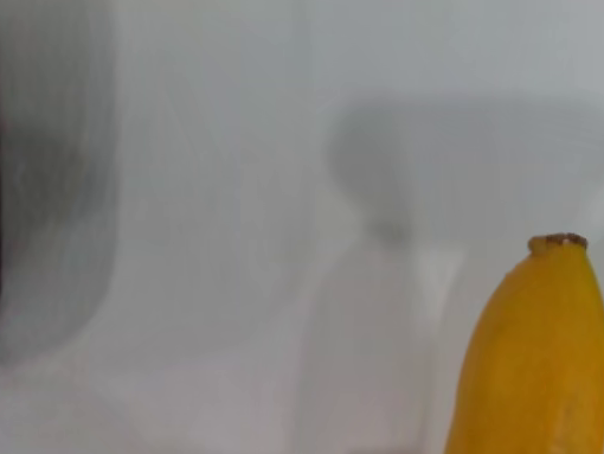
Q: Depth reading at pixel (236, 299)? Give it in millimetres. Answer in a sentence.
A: In this image, the depth of pixel (236, 299) is roughly 282mm.
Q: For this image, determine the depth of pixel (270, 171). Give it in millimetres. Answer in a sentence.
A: The camera depth at pixel (270, 171) is 284mm.
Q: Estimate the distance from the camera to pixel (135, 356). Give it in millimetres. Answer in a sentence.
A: The z-distance from the camera to pixel (135, 356) is 280mm.
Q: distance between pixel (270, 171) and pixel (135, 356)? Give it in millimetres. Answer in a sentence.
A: The distance of pixel (270, 171) from pixel (135, 356) is about 88mm.
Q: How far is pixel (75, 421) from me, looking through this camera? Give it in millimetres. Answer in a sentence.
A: The camera depth at pixel (75, 421) is 278mm.
